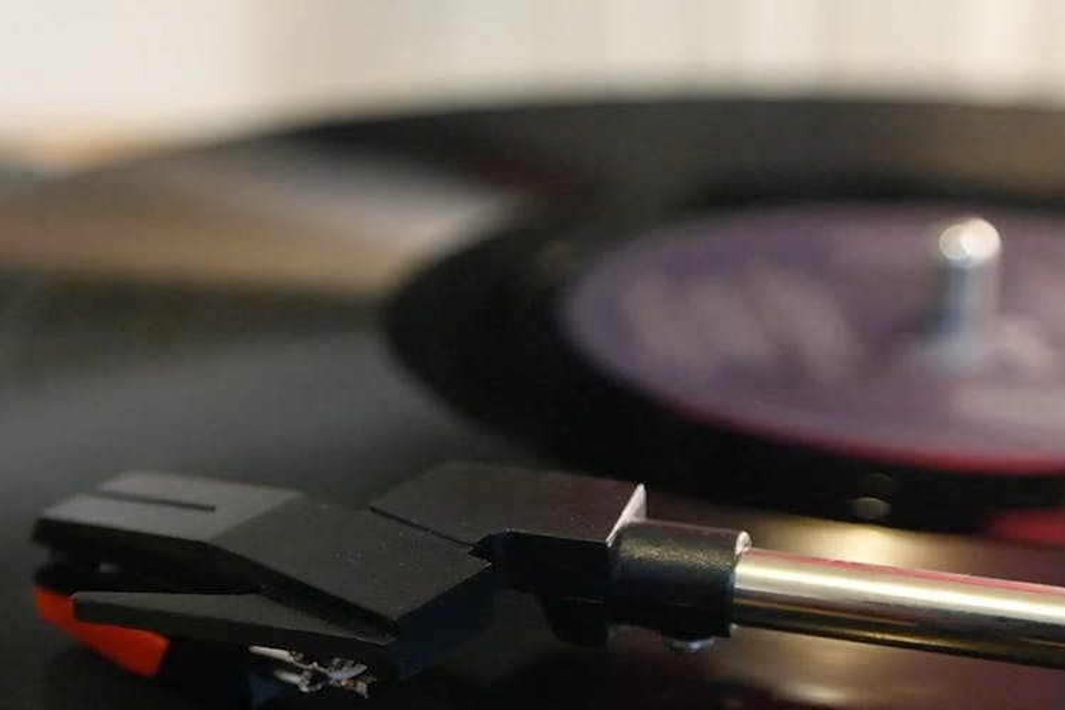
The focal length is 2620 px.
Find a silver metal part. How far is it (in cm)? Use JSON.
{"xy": [965, 281], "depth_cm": 28.1}
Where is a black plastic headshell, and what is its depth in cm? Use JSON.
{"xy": [368, 571], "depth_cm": 18.9}
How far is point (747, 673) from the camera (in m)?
0.200
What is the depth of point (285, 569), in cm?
19.0
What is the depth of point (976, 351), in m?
0.278
